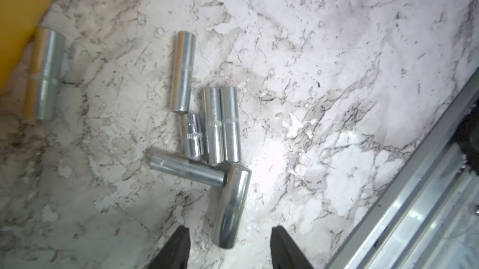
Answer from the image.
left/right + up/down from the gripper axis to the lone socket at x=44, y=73 Left by 9.5 cm, up by 7.2 cm
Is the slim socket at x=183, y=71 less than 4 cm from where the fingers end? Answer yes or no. No
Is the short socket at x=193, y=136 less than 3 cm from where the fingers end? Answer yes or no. No
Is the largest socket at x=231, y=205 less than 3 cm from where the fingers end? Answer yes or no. Yes
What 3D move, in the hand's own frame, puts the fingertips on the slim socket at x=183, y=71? Left by 2.6 cm, up by 7.0 cm, forward by 4.9 cm
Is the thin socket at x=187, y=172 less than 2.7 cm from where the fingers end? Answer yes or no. No
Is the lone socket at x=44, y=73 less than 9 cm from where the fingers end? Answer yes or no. No
